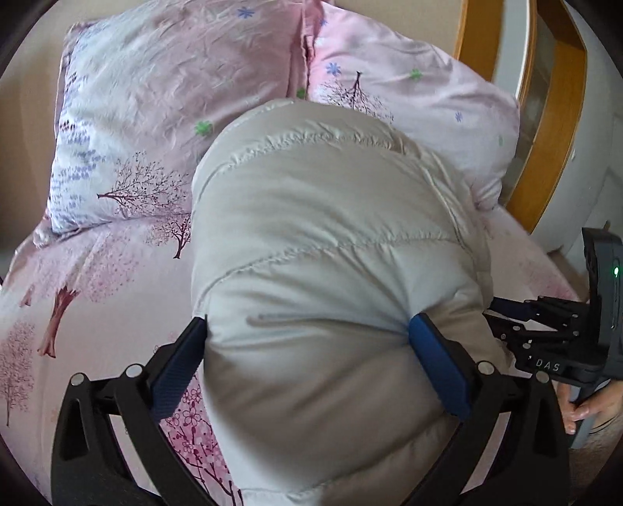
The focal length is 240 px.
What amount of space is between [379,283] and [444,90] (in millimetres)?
396

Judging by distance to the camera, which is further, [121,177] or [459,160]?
[459,160]

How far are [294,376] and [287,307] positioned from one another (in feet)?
0.10

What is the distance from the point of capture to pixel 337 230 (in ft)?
0.36

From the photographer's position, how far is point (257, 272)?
10.3 centimetres

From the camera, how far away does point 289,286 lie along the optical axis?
9.9 centimetres

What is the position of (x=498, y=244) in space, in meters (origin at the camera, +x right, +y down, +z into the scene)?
(0.387, -0.023, 0.385)

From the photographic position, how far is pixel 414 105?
30.6 centimetres

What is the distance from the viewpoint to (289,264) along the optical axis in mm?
102

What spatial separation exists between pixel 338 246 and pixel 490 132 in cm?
45.9

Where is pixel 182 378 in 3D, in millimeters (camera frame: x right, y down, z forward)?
(-52, 50, 77)

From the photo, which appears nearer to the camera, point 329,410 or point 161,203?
point 329,410

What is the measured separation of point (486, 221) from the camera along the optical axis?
1.472 ft

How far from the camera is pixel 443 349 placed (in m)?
0.08

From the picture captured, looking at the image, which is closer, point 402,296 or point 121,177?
point 402,296

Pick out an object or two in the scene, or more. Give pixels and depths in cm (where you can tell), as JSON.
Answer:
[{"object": "puffy beige quilted jacket", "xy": [331, 234], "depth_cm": 10.8}, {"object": "pink tree-print sheet", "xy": [97, 311]}]

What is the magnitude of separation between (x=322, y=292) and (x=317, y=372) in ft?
0.11

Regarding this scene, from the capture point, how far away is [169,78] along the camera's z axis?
0.21m
